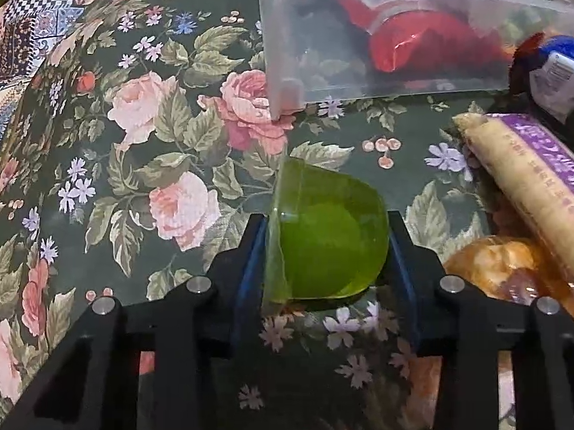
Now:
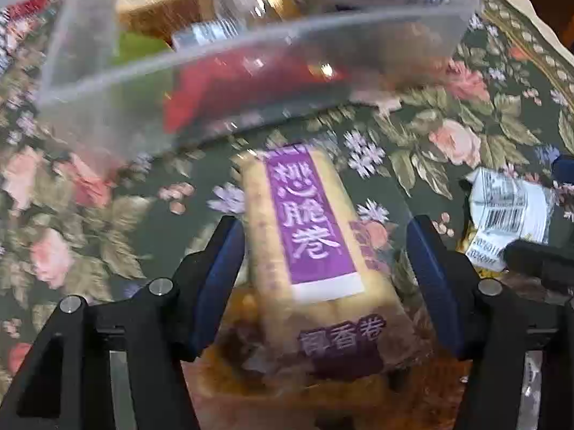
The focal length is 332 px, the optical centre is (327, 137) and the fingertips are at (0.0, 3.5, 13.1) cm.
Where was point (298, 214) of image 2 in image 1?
[560, 164]
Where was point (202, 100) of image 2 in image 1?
[417, 49]
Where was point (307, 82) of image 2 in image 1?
[501, 59]
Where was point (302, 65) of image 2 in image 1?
[499, 42]
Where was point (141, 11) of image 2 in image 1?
out of view
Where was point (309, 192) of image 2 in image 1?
[555, 149]
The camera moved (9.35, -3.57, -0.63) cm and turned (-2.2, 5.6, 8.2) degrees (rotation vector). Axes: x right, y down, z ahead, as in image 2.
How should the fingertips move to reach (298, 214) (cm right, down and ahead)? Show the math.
Same point in image 1: (560, 164)
Lens distortion: too large to triangulate
Depth ≈ 12.3 cm
Right of the camera = (x − centre x) × depth ÷ focal length = (298 − 327) × 12.3 ÷ 332 = -1.1 cm
Down from the camera = (y − centre y) × depth ÷ focal length = (214 − 137) × 12.3 ÷ 332 = 2.9 cm
From the fingertips = (right, down, depth) − fingertips = (-1.1, 2.9, 12.3) − (0.0, 3.5, 13.1) = (-1.1, -0.6, -0.8) cm
Between the fingers? yes
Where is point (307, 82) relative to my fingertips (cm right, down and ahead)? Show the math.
Same point in image 1: (501, 59)
Lens distortion: too large to triangulate
Depth ≈ 18.2 cm
Right of the camera = (x − centre x) × depth ÷ focal length = (307 − 327) × 18.2 ÷ 332 = -1.1 cm
Down from the camera = (y − centre y) × depth ÷ focal length = (82 − 137) × 18.2 ÷ 332 = -3.0 cm
From the fingertips = (right, down, depth) − fingertips = (-1.1, -3.0, 18.2) − (0.0, 3.5, 13.1) = (-1.1, -6.5, 5.1) cm
Between the fingers? no
